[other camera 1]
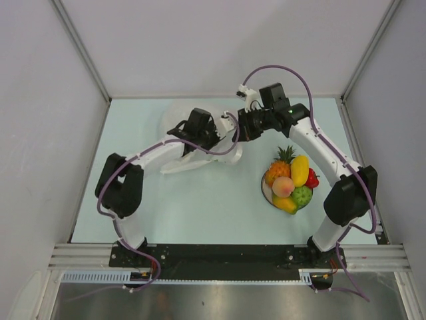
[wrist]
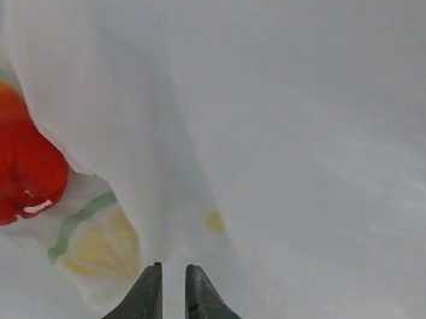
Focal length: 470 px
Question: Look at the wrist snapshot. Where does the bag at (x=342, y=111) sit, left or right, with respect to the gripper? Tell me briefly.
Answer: Right, no doubt.

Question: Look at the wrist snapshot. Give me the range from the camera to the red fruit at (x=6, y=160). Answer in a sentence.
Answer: I'd estimate 24.1 centimetres.

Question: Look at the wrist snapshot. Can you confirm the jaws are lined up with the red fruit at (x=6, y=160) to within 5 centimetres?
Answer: no

